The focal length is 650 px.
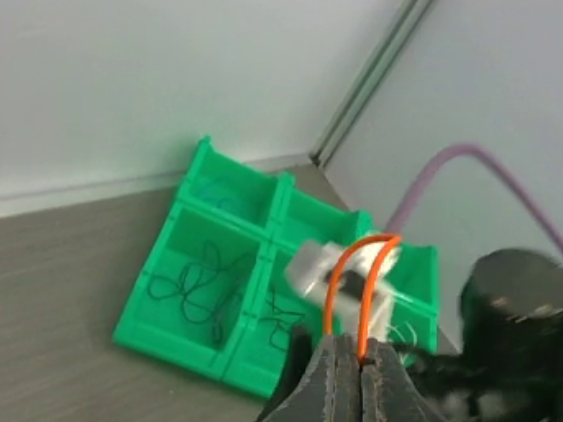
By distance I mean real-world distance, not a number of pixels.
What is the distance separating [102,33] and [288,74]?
0.29 m

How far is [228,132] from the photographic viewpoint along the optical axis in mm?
950

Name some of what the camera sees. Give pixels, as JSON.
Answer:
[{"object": "orange cable", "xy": [366, 311]}]

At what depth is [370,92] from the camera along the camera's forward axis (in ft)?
3.36

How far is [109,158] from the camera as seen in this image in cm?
84.9

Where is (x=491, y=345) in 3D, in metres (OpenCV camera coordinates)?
(0.110, 0.070, 0.323)

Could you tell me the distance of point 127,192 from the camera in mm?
871

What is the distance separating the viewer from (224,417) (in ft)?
2.28

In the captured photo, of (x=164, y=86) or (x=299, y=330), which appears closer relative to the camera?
(x=299, y=330)

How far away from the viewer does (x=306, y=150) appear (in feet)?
3.64

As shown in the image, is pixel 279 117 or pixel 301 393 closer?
pixel 301 393

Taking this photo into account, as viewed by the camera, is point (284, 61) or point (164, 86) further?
point (284, 61)

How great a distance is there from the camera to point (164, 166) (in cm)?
92.7

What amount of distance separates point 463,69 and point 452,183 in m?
0.16

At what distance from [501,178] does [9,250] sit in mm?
621

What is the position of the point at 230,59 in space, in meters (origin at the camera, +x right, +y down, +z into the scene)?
(-0.060, -0.185, 0.835)

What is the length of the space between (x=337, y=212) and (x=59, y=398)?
457mm

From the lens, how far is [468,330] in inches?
13.19
